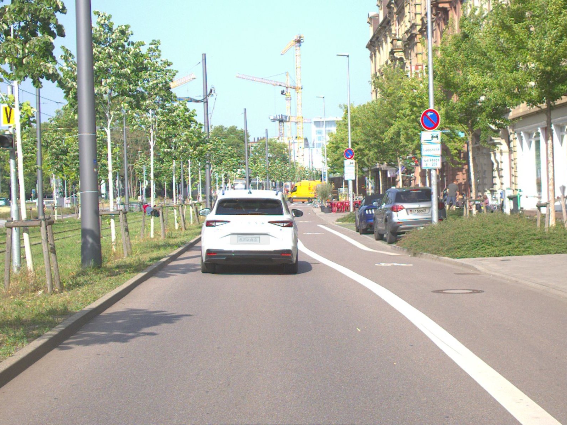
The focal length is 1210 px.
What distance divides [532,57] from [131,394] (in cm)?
2037

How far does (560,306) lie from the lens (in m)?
15.7

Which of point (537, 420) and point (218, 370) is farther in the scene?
point (218, 370)

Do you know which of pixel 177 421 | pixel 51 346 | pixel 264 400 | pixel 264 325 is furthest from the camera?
pixel 264 325

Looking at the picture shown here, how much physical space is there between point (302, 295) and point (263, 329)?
4552 mm

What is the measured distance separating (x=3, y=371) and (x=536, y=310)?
774cm

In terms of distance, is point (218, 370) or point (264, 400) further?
point (218, 370)

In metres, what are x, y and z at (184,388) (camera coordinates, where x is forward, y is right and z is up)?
(9.41, -0.77, -1.35)

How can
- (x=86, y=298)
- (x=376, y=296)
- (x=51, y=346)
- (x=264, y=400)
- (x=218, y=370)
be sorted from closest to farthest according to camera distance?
(x=264, y=400), (x=218, y=370), (x=51, y=346), (x=86, y=298), (x=376, y=296)

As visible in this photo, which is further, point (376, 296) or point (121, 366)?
point (376, 296)

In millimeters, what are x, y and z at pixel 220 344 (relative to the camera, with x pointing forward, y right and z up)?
(12193, -633, -1316)

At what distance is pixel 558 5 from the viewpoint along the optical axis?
2781cm

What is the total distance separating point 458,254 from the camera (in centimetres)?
2684

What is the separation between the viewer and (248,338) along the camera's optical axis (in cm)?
1256

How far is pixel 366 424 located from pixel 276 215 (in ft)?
45.2

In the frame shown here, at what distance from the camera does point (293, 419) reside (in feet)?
26.9

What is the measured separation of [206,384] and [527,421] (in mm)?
2678

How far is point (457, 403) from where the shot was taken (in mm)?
8786

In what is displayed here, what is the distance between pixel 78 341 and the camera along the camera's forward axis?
1245cm

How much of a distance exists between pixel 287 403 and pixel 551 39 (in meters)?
18.1

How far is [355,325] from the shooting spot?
1373 centimetres

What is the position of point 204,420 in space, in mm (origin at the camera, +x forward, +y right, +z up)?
(8094, -528, -1380)

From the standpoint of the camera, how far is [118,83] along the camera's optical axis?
27.0 meters
